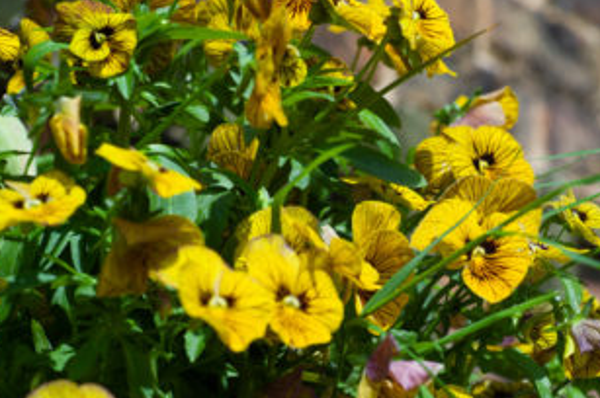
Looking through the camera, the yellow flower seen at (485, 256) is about 61.8 centimeters away.
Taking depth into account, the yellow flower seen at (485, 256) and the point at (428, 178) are 6.5 centimeters apart.
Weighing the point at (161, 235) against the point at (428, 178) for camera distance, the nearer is the point at (161, 235).
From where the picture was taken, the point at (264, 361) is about 62.0 centimeters away.
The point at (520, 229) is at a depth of 63.1 centimeters.
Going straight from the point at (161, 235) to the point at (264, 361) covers 8.2 centimeters.
